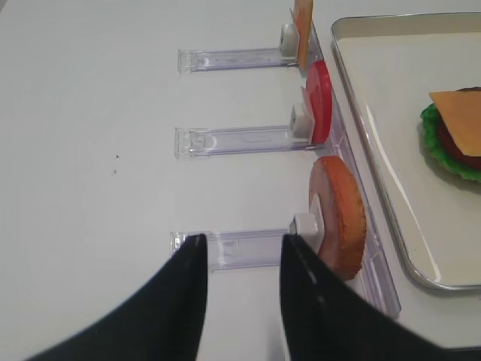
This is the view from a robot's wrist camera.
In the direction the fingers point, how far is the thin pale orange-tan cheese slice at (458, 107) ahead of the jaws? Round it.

~25 cm

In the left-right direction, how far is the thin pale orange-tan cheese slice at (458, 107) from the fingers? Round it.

right 21 cm

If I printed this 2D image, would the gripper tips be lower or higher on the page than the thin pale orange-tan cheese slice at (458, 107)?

lower

